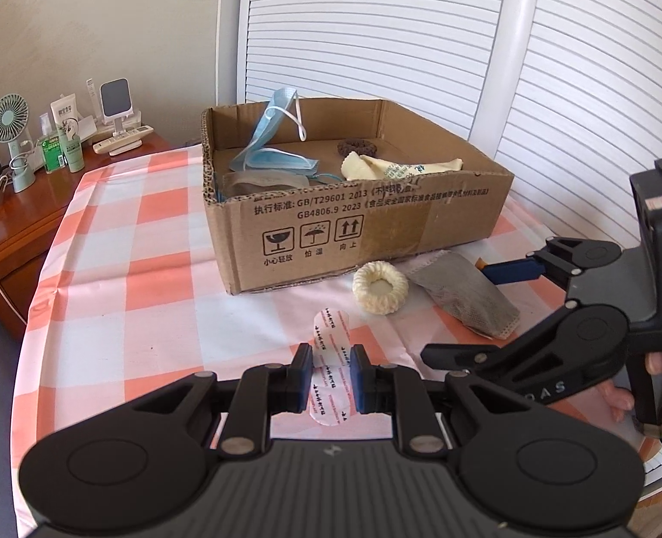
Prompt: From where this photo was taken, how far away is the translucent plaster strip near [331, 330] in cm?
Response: 16.9cm

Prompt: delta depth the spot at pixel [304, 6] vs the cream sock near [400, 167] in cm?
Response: 25.2cm

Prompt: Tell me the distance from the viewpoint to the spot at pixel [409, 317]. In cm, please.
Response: 22.1cm

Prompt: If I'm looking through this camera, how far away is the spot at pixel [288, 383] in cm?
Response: 10.2cm

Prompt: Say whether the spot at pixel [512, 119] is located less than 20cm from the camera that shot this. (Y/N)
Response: N

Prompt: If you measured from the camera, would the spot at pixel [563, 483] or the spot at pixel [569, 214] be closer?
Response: the spot at pixel [563, 483]

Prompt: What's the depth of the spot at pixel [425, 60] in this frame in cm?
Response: 46.5cm

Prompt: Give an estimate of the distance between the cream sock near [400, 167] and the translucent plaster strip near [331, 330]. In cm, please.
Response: 21.1cm

